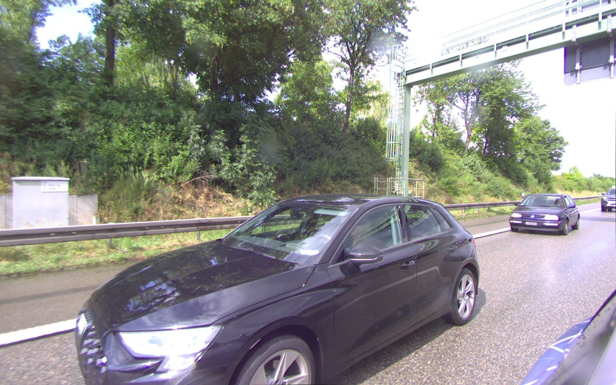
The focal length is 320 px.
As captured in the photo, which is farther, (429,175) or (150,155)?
(429,175)

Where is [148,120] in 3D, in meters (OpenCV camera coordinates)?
(-6.21, -2.64, 12.71)

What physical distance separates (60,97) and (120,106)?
1735 millimetres

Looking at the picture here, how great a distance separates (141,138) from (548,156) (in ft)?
175

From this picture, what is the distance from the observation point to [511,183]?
1263 inches

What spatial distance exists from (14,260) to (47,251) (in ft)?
1.74

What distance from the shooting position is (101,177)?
10.3 meters

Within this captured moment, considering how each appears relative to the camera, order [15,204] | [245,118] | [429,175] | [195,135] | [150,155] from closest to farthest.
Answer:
[15,204] < [150,155] < [245,118] < [195,135] < [429,175]

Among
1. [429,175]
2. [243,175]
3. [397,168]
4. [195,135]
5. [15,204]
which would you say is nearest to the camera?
[15,204]

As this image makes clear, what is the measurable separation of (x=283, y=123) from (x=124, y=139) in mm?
9435

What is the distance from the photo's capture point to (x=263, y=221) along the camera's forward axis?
357 cm

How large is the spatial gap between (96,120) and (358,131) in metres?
17.6

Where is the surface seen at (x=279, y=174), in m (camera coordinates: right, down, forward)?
(-1.16, -0.65, 15.13)

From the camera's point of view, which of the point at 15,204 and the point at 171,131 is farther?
the point at 171,131

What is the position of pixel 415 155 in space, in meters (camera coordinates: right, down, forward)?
(9.54, -2.72, 27.13)

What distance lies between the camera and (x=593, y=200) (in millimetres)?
44044

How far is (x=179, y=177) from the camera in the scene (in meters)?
11.6

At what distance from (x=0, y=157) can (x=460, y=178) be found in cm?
2610

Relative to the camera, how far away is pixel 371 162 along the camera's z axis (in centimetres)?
2088

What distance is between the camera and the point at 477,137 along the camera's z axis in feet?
152

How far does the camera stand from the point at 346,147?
20134 mm

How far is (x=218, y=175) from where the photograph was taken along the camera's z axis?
12372mm

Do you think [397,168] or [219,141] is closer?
[219,141]
